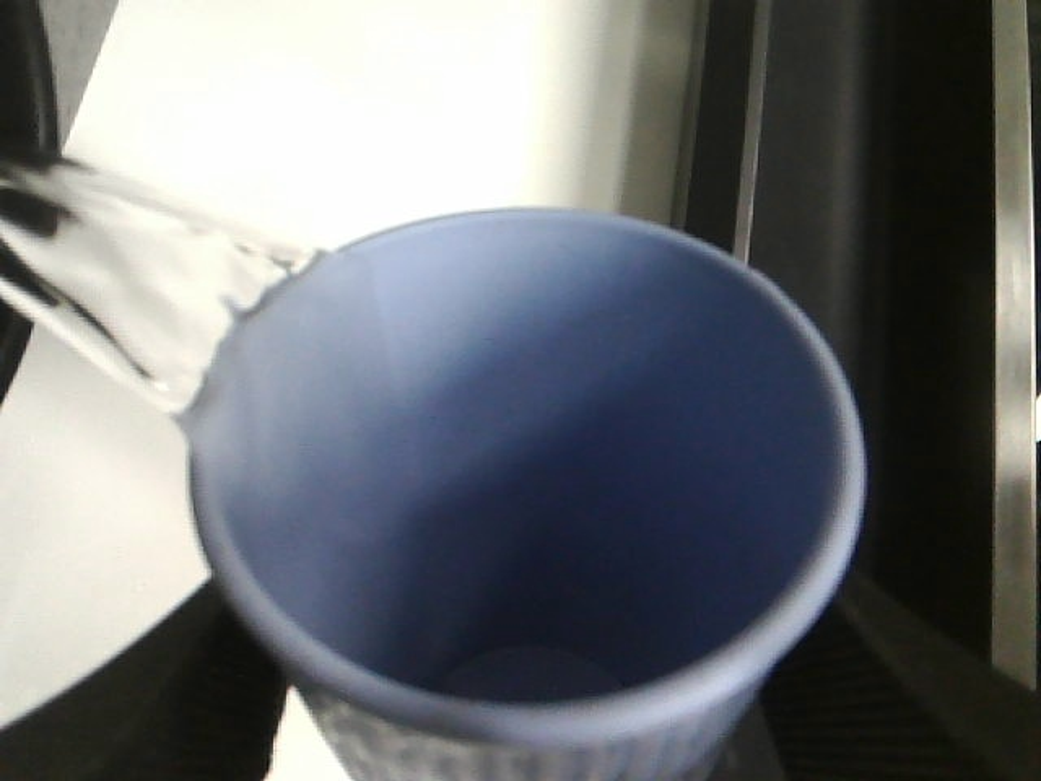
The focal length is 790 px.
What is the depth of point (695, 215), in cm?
33.4
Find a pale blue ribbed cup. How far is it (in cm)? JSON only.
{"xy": [529, 459], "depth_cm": 15.5}
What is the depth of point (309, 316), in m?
0.121
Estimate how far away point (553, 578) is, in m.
0.166
